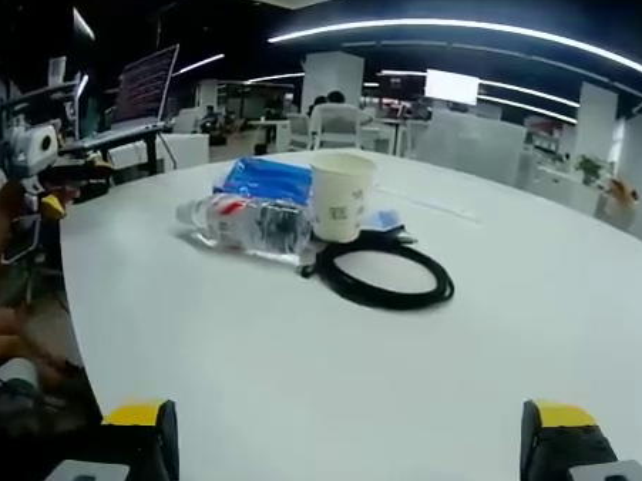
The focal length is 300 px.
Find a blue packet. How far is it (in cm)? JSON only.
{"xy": [254, 177], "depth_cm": 38.6}
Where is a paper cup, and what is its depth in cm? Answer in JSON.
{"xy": [342, 177], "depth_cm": 28.1}
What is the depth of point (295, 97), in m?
4.76
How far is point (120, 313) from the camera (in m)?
0.21
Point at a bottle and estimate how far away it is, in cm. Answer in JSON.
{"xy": [251, 224], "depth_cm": 30.6}
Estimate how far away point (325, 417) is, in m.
0.16
